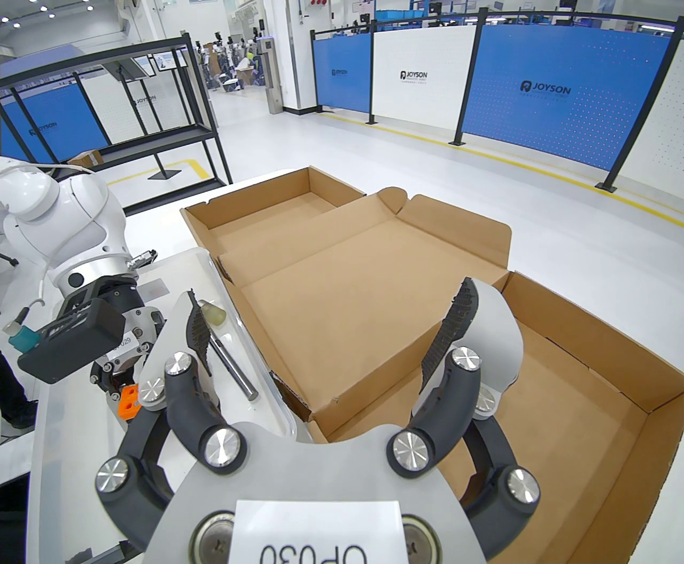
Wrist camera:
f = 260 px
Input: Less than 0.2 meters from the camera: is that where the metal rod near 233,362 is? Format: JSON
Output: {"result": false}
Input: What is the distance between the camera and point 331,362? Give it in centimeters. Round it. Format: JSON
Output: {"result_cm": 26}
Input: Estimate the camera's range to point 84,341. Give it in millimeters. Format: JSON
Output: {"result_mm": 179}
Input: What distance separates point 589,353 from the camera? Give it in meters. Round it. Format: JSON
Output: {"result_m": 0.28}
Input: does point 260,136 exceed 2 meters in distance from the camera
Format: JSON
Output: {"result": true}
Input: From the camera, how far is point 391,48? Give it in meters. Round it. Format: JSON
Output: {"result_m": 2.95}
